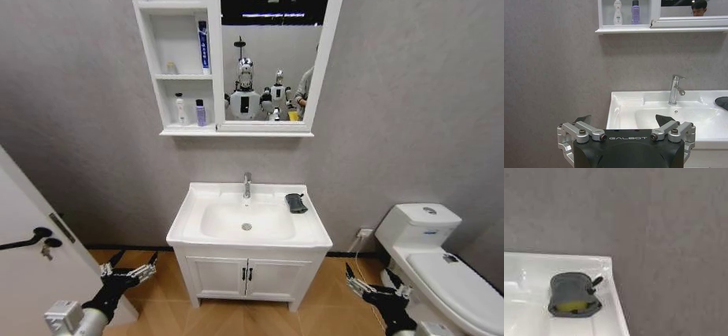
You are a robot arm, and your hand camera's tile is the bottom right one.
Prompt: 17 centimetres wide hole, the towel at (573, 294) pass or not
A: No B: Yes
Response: B

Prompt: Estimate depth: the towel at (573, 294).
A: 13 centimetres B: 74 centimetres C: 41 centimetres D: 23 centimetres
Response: B

